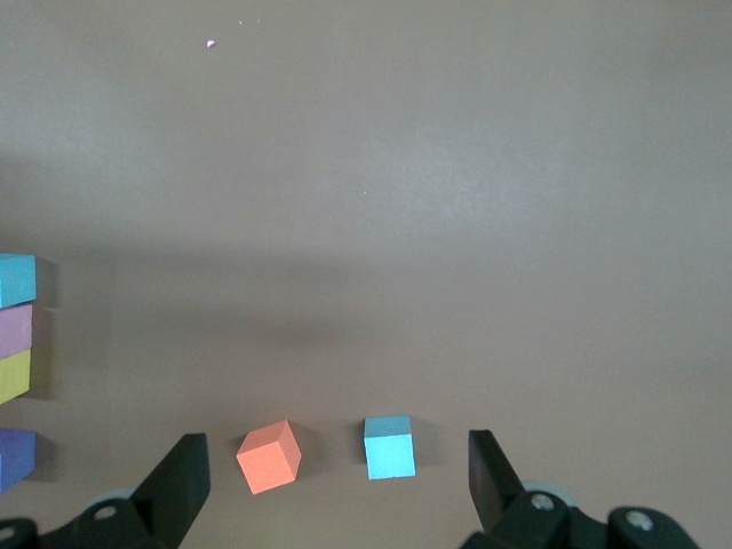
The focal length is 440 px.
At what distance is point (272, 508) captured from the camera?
0.644 metres

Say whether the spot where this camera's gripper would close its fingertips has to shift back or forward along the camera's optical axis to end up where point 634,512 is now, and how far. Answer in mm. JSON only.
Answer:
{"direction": "back", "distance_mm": 66}

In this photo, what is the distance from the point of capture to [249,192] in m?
0.579

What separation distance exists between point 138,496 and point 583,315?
59.6cm

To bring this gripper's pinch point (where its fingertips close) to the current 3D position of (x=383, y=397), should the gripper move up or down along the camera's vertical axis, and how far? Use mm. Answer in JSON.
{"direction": "down", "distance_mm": 109}

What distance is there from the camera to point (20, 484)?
0.642 m

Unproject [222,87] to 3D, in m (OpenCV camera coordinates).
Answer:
(-0.186, -0.241, 0.560)

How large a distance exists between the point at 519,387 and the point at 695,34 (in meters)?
0.498

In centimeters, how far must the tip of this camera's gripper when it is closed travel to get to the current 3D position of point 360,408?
47.3

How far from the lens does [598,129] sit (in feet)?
1.842

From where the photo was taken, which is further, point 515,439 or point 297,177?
point 515,439

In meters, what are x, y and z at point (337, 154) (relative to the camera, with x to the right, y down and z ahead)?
(-0.040, -0.156, 0.571)

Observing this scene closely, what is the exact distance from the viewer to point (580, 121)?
1.839 ft

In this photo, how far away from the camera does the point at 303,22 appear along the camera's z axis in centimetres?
54.8

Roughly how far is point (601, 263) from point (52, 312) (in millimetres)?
750

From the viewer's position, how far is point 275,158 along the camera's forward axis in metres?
0.573

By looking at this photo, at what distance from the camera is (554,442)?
0.622 meters

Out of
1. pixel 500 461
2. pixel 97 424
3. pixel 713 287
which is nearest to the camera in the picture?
pixel 500 461

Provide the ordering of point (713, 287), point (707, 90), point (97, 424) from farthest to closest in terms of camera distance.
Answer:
point (97, 424) > point (713, 287) > point (707, 90)

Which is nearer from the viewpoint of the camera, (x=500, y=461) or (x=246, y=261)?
(x=500, y=461)

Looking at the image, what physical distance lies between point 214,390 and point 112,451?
0.180 m

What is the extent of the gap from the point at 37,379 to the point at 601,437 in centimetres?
80.2

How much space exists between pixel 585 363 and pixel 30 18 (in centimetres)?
84.8

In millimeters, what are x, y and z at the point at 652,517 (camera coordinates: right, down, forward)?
(61, 52, 94)

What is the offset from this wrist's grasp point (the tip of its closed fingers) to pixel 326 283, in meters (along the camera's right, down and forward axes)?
(-0.046, -0.051, 0.431)

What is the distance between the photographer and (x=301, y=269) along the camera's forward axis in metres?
0.593

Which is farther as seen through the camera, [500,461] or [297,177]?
[297,177]
